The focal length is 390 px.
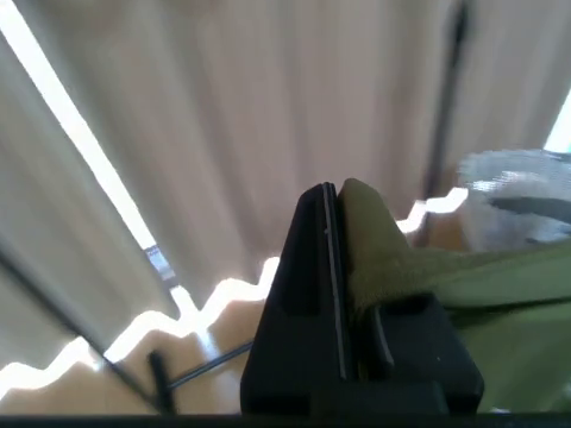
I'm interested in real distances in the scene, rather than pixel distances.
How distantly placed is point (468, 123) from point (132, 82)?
35.07 inches

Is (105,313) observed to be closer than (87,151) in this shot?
No

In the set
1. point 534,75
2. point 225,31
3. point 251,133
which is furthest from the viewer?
point 534,75

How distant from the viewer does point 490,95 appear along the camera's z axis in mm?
1053

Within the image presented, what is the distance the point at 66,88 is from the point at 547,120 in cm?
135.9

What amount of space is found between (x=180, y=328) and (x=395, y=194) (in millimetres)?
762

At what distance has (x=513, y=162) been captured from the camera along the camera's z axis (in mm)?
868

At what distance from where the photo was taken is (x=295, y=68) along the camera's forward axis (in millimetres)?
792

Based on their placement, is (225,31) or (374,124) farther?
(374,124)

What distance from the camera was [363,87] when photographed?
87.0cm

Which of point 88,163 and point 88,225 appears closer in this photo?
point 88,163

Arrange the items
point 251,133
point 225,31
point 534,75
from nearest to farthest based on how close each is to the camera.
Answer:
1. point 225,31
2. point 251,133
3. point 534,75

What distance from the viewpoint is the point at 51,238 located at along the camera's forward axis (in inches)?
34.45

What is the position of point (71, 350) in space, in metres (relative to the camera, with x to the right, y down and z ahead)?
(-0.609, 0.389, 1.134)

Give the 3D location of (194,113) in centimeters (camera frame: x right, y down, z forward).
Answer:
(-17.7, -19.7, 76.5)

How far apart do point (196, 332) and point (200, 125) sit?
64.6 centimetres

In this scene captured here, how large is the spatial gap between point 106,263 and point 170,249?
163 millimetres

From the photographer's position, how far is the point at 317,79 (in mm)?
832

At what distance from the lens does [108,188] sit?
2.661 feet

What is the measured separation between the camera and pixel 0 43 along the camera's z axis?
0.59 metres

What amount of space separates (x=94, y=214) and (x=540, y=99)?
1.28 m

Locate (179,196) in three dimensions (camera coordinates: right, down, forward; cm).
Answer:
(-24.9, -4.2, 92.4)

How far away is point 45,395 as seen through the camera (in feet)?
3.55
